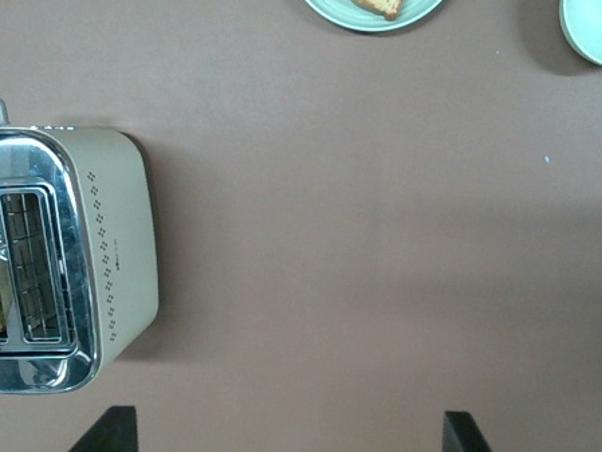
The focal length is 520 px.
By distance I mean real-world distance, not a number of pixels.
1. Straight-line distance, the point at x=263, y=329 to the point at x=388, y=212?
Approximately 0.213 m
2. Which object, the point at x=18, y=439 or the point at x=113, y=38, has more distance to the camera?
The point at x=18, y=439
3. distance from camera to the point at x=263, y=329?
Approximately 0.653 m
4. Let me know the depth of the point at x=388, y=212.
Approximately 0.614 m
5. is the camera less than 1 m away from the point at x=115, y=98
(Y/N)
Y
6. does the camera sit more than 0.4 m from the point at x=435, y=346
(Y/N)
Y
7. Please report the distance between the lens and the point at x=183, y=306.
Approximately 0.658 m
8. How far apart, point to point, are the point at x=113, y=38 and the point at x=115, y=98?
Approximately 0.067 m
